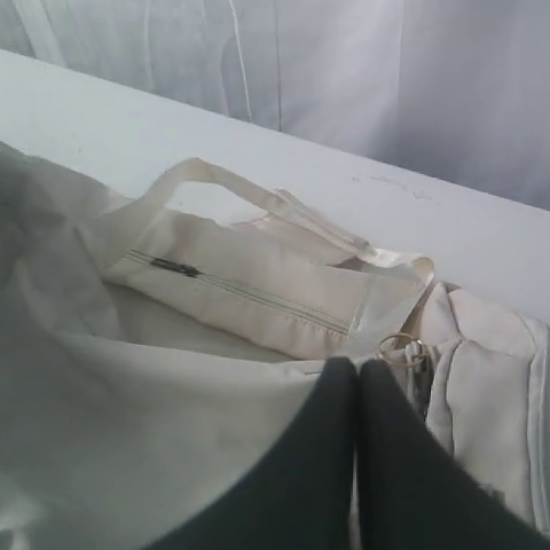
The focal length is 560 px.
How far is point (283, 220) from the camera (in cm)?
52.7
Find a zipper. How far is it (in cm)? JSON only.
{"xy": [264, 298], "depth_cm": 44.8}
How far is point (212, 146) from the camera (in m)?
0.661
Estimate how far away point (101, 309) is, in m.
0.430
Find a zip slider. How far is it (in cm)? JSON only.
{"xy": [180, 268], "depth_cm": 45.5}
